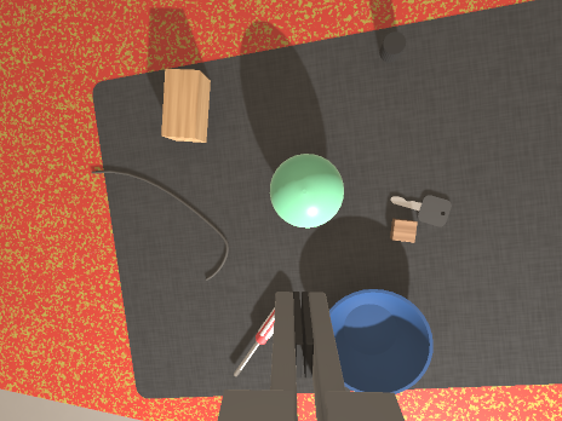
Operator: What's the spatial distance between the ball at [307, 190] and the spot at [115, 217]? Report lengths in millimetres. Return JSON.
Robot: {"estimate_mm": 231}
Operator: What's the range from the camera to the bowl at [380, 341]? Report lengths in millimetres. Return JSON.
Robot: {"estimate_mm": 318}
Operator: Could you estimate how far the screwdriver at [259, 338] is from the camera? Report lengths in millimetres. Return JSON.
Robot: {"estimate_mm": 325}
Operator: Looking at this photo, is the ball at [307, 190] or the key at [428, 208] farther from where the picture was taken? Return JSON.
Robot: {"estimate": "key"}
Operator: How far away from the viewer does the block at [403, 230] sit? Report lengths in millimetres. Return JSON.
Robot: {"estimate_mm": 300}
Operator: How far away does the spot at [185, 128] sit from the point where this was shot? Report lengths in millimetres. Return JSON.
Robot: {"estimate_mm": 302}
